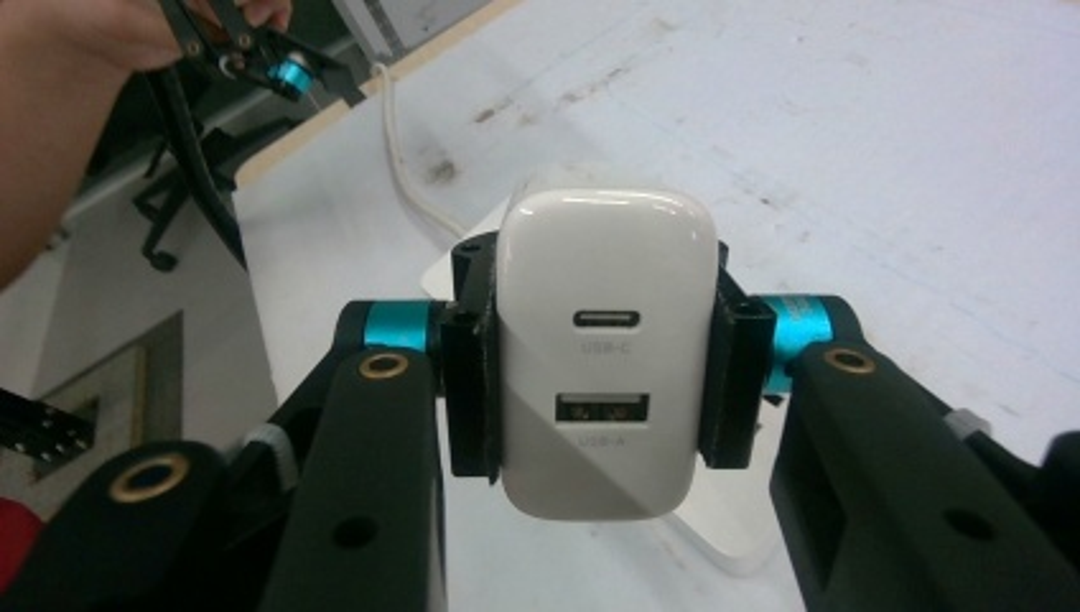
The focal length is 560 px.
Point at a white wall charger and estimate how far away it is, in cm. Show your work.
Location: (604, 256)
Opposite edges: (500, 348), (706, 348)
Apparent size = 706 − 500 = 206 px
Actual size ≈ 3.4 cm
Depth = focal length × actual size ÷ apparent size = 560 × 3.4 ÷ 206 = 9.2 cm
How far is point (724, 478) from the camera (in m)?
0.196
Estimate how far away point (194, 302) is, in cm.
173.2
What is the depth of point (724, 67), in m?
0.378
